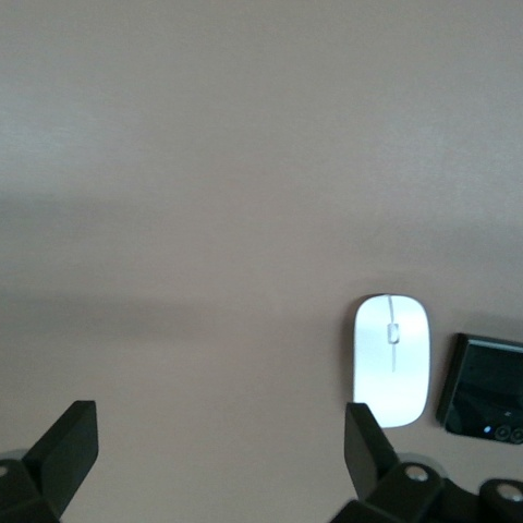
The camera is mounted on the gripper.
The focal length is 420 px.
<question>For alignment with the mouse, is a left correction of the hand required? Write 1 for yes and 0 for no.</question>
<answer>0</answer>
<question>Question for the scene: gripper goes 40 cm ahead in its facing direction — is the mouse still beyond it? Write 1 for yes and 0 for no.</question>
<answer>0</answer>
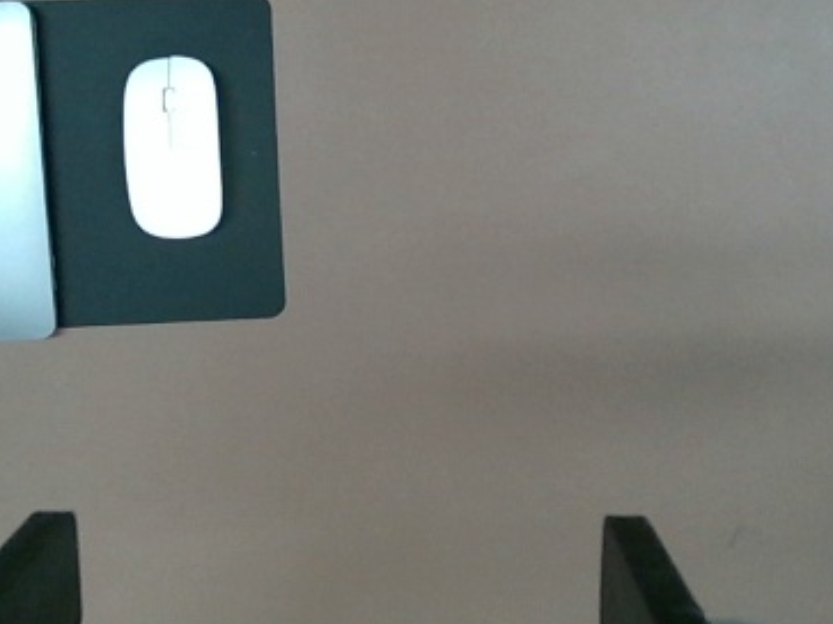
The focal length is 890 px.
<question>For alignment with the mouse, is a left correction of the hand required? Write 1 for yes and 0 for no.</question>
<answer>1</answer>
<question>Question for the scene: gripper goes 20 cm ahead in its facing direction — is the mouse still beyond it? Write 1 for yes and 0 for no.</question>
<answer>1</answer>
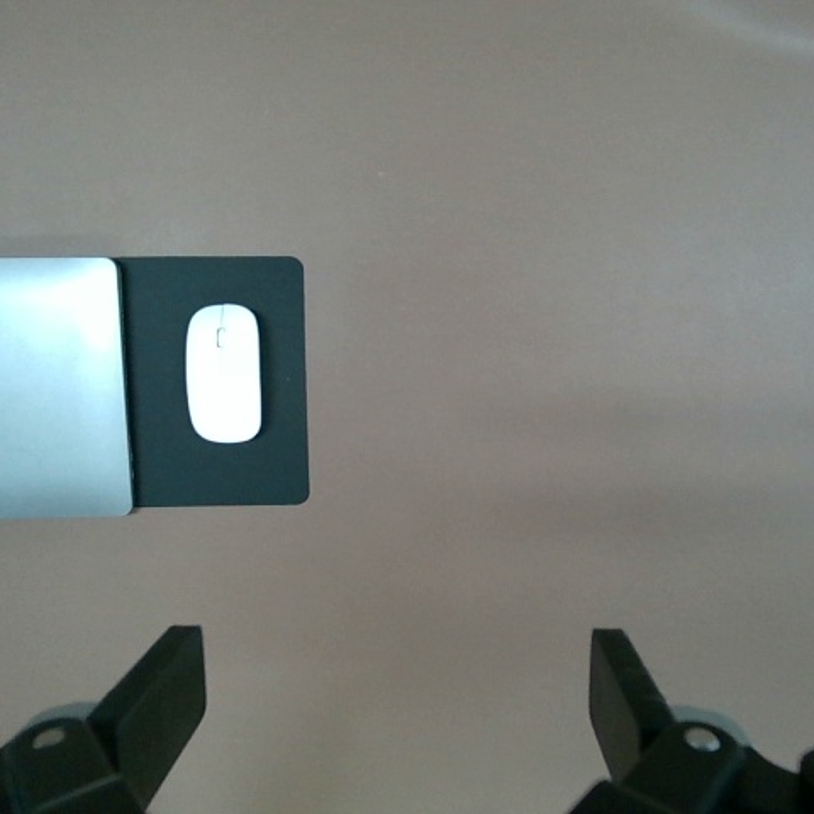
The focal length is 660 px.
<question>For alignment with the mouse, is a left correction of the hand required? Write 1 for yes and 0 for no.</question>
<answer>1</answer>
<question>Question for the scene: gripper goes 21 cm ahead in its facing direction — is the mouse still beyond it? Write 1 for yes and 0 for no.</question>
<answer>1</answer>
